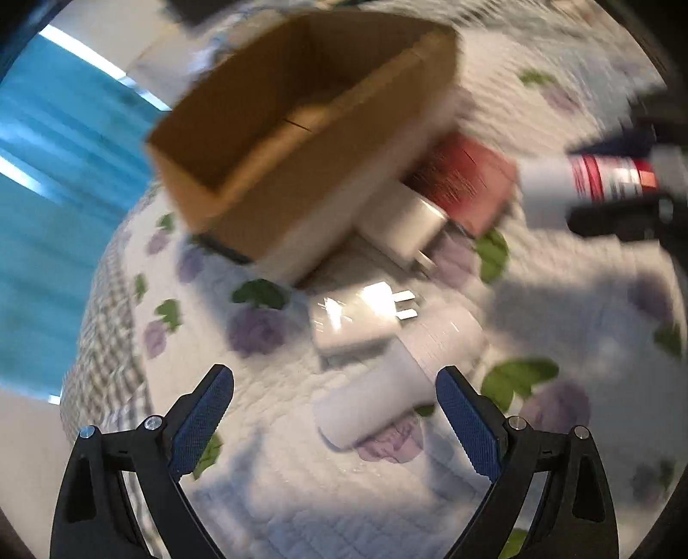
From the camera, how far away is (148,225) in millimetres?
310

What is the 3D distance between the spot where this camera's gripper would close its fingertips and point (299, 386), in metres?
0.048

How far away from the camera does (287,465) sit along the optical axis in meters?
0.132

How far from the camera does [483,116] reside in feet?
0.532

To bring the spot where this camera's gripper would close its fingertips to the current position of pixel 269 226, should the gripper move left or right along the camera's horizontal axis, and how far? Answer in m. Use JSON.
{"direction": "left", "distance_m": 0.031}

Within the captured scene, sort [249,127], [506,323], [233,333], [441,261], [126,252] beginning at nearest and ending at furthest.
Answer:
[506,323] < [441,261] < [233,333] < [249,127] < [126,252]

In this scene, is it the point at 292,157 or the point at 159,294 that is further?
the point at 159,294

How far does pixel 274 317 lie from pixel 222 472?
11.5 centimetres

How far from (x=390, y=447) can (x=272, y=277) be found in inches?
4.79

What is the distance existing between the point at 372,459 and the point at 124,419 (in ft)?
0.613

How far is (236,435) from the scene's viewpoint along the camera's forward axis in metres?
0.144

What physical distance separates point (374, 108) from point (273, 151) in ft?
0.554

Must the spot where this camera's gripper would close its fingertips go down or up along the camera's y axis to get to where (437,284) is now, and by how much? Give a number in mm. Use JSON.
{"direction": "up", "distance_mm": 41}

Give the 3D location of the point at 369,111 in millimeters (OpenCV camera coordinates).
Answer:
(17, -91, 108)

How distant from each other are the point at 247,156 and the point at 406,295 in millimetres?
228

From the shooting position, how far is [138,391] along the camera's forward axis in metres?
0.169

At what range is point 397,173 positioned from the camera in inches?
6.37

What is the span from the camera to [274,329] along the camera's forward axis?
18.1 centimetres

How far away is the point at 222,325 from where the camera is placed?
0.628 feet

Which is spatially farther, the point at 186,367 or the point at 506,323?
the point at 186,367

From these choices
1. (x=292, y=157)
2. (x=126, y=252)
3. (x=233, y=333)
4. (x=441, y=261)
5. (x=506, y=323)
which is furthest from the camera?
(x=126, y=252)

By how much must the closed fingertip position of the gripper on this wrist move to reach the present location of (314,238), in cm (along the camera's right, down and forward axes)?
(-1.1, -6.8, 2.5)

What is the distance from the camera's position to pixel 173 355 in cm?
18.6

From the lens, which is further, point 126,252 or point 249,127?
point 126,252

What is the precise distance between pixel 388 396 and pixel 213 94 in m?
0.286

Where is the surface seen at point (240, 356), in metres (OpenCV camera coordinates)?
(-0.066, 0.044, 0.175)

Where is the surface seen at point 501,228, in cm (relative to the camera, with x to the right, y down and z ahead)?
(11.4, -4.5, 15.1)
